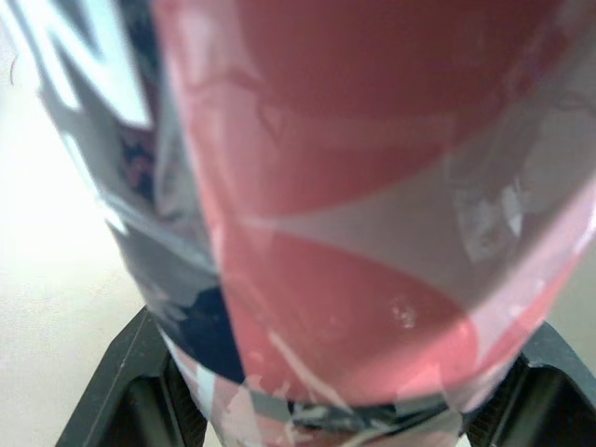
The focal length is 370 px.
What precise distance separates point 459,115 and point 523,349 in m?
0.045

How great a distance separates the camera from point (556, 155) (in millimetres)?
65

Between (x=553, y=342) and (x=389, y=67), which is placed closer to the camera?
(x=389, y=67)

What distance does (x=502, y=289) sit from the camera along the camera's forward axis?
0.219ft

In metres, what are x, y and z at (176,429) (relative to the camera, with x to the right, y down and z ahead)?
(-0.023, 0.039, 0.069)

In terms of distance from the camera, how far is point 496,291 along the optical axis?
0.212 ft

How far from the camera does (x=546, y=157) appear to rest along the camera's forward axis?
0.063 metres

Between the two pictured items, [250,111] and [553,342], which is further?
[553,342]

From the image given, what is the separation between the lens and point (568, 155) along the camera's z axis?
0.067 metres

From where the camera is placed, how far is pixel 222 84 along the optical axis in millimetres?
45

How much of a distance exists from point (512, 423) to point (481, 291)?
0.028 m

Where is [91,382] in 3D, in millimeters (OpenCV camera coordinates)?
(-36, 27, 62)

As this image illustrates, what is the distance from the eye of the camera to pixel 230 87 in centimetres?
4.5

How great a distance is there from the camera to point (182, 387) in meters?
0.068

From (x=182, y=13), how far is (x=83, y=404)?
61 millimetres

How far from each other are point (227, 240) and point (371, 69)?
29 millimetres

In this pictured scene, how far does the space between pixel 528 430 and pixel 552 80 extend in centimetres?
6.0

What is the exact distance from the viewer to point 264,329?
0.056 metres

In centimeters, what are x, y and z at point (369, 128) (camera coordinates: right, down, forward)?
(0.9, -1.2, 4.7)
